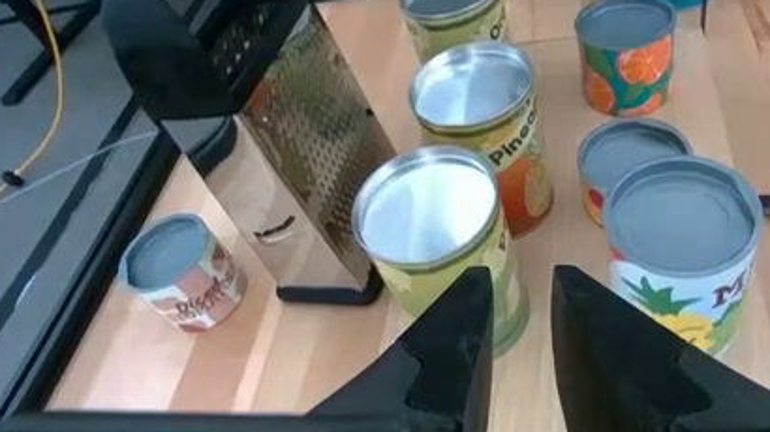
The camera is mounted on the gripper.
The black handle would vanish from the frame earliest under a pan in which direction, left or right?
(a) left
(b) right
b
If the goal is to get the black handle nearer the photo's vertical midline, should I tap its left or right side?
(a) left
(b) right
a
